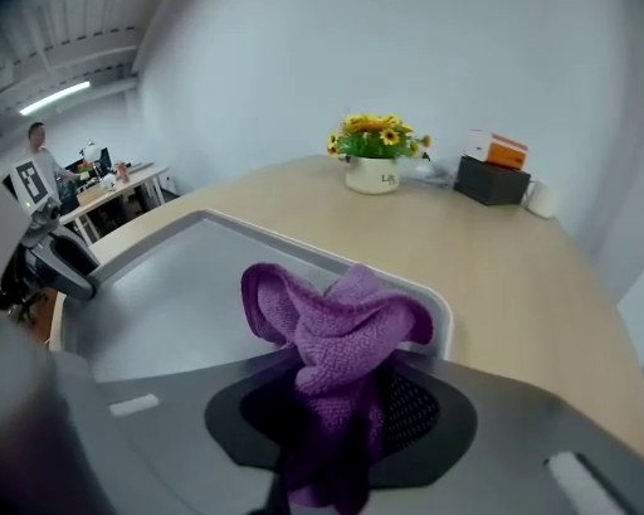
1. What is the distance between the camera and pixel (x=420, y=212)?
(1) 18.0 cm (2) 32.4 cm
2
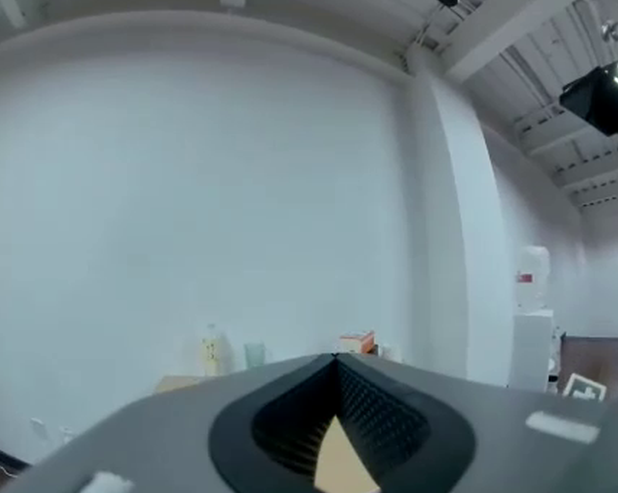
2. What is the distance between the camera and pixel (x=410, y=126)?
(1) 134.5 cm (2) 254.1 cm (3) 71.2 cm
1
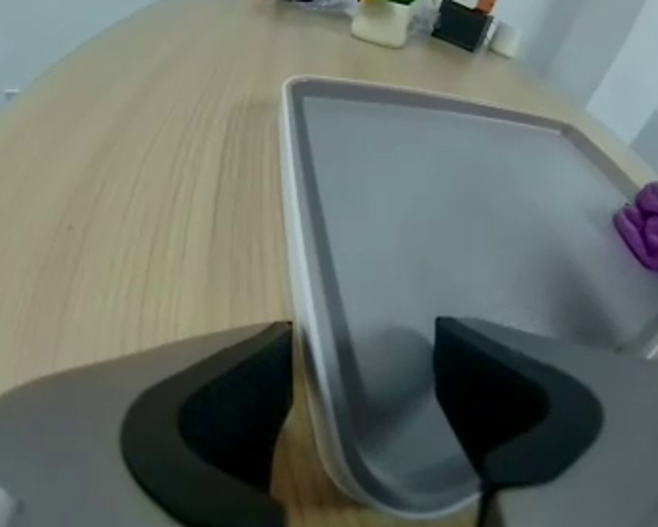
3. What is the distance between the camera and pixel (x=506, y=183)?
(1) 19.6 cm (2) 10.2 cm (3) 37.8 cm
1
